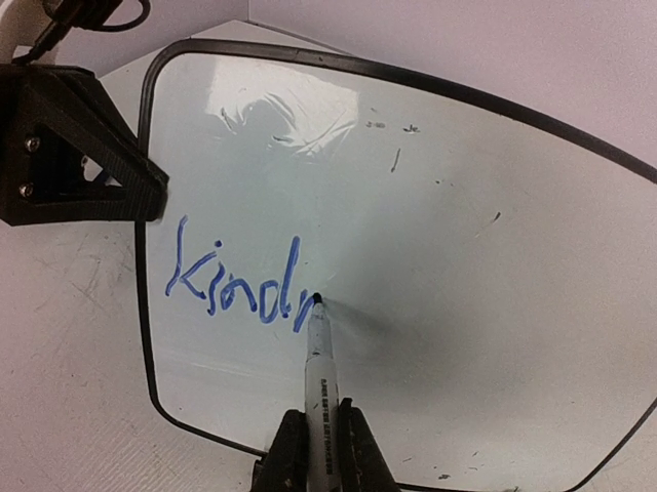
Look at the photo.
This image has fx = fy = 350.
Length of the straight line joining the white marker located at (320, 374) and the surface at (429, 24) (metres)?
About 0.56 m, straight-line.
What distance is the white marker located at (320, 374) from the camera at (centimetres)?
Somewhere near 10 cm.
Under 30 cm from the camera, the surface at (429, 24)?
no
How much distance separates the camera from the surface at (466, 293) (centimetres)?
About 13 cm from the camera.
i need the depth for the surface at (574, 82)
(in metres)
Roughly 0.37 m from the viewpoint.
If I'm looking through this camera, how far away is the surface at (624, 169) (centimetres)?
Its depth is about 10 cm.
